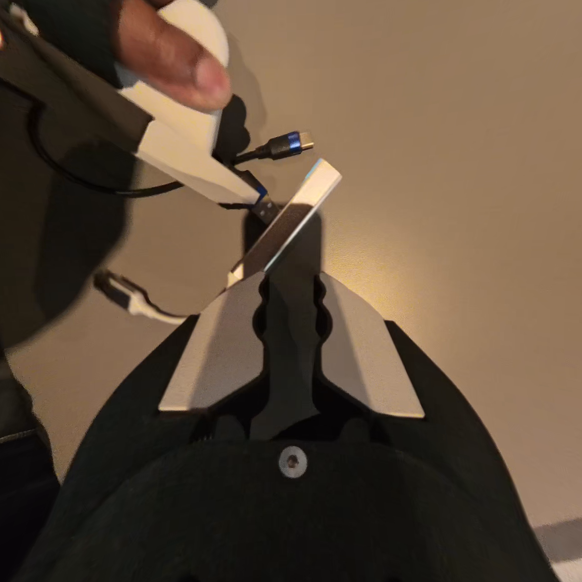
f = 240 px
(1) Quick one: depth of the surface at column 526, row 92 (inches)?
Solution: 5.1 in
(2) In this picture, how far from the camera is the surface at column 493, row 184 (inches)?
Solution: 5.3 in
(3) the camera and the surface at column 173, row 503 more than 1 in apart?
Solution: yep
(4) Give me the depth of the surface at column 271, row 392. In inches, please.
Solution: 6.2 in
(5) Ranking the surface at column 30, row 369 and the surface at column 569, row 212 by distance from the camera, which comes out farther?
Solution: the surface at column 30, row 369
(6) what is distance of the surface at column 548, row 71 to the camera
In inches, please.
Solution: 5.0 in
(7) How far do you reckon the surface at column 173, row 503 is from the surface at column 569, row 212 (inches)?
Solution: 8.2 in
